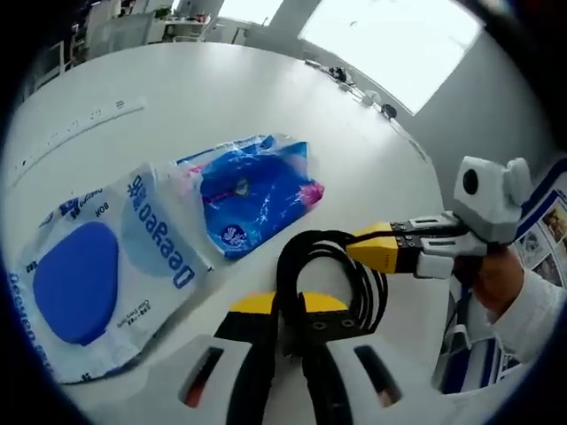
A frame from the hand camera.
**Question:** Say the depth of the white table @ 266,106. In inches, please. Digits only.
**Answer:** 11.4

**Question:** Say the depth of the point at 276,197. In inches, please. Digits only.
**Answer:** 6.8

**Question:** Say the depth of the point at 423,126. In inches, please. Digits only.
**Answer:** 54.0

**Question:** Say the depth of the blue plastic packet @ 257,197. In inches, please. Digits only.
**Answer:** 6.4

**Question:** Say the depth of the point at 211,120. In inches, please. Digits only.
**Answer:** 8.1

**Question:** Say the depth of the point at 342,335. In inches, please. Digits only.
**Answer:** 2.4

